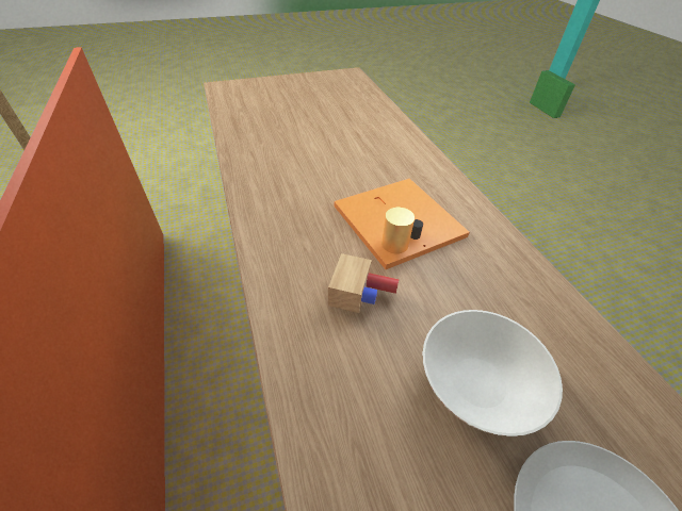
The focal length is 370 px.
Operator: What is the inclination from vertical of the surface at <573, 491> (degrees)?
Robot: 90
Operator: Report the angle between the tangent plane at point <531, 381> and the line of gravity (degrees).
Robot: 44
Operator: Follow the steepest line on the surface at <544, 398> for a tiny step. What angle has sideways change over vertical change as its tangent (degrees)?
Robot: 33
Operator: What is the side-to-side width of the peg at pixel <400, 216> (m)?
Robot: 0.051
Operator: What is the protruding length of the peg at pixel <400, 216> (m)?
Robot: 0.069
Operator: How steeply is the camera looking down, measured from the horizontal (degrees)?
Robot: 46
